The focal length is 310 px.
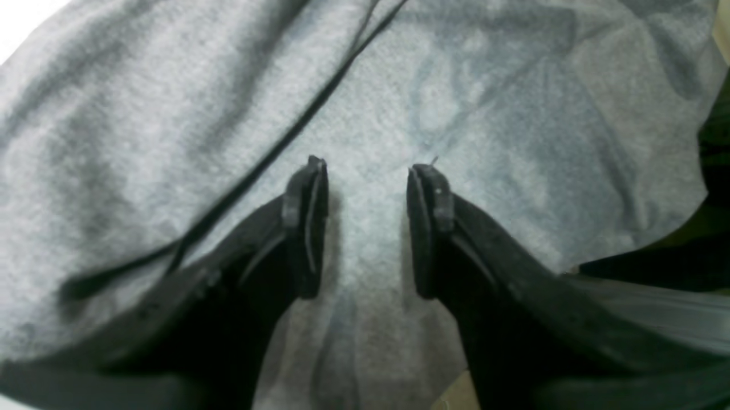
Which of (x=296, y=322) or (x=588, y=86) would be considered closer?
(x=296, y=322)

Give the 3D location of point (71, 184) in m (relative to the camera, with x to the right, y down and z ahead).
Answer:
(-0.094, -0.008, 0.096)

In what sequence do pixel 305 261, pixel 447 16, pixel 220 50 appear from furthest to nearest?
pixel 447 16 → pixel 220 50 → pixel 305 261

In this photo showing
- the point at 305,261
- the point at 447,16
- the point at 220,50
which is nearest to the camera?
the point at 305,261

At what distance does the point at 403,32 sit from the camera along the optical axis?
0.539 feet

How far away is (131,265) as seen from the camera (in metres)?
0.105

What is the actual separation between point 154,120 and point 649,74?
0.302 m

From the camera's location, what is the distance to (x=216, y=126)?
0.117 metres

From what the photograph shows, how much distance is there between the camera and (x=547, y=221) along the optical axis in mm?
175

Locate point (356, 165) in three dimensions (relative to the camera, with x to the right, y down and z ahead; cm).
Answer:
(-0.7, -2.1, 14.8)

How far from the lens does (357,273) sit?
0.459 ft

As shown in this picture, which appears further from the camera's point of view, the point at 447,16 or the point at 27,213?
the point at 447,16

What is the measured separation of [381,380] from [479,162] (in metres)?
0.117

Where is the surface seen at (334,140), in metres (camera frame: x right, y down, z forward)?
(-0.017, -0.032, 0.147)

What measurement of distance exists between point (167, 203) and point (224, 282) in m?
0.062

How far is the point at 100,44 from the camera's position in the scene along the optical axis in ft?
0.353

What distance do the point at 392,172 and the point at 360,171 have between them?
0.016 meters

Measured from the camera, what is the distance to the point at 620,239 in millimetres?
197

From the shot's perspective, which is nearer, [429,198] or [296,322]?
[429,198]

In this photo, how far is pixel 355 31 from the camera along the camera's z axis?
149 millimetres

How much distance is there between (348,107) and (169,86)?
73 millimetres

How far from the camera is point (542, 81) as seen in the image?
7.38 inches

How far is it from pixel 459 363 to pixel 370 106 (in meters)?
0.132
